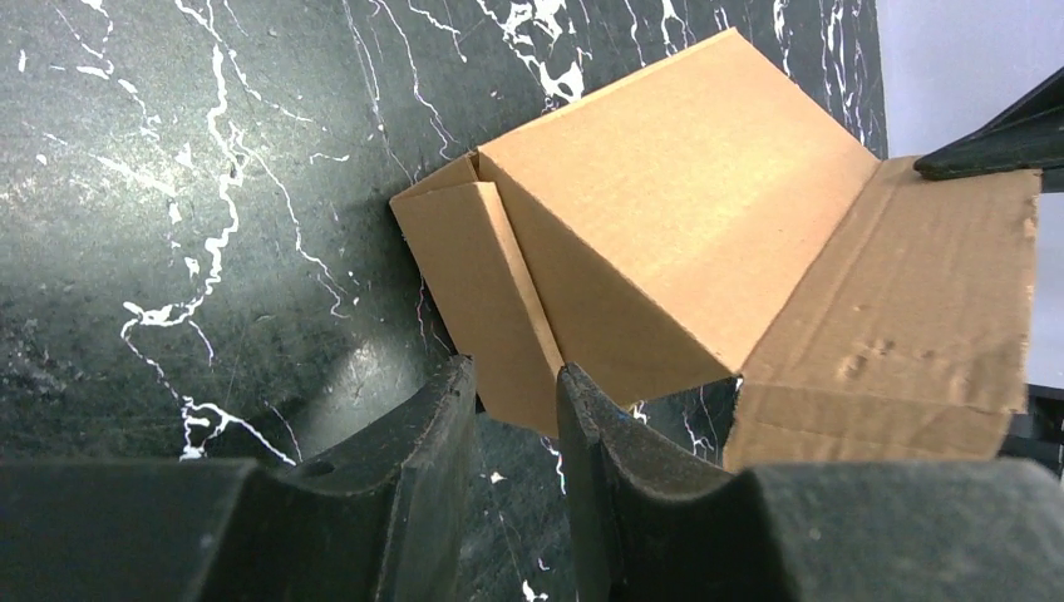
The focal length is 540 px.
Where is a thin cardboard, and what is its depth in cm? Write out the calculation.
Location: (678, 241)
Opposite edges: (400, 224), (1033, 272)
Size in the image = √((1033 − 400)² + (272 − 224)²) = 635 px
Real size ≈ 17.7 cm
Distance = focal length × real size / size in the image = 540 × 17.7 / 635 = 15.1 cm
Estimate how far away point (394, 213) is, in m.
0.19
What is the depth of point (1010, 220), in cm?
15.9
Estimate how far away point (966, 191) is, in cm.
18.3
